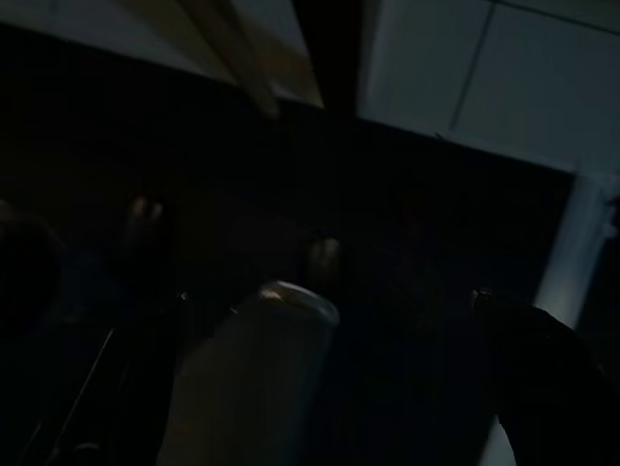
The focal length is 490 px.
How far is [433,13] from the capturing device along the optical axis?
656 millimetres

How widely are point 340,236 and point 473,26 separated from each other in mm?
331

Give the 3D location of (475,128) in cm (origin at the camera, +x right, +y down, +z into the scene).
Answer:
(22.1, -13.9, 65.7)

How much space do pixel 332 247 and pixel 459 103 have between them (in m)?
0.257

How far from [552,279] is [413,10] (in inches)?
15.92

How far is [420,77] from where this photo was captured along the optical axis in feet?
2.156

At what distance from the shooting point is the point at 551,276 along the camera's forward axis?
2.129ft

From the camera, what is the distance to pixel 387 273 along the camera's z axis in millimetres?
656

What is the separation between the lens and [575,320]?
25.25 inches

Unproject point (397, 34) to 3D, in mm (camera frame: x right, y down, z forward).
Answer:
(118, -268, 658)

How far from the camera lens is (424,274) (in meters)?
0.655

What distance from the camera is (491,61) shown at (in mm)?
656

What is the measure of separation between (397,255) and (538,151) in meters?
0.230

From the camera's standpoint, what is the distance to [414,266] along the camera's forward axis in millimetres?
656

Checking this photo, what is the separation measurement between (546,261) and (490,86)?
0.244 m

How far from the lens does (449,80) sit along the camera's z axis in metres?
0.657

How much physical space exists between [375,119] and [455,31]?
157mm

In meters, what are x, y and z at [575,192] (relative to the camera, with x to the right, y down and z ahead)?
(0.349, -0.054, 0.649)
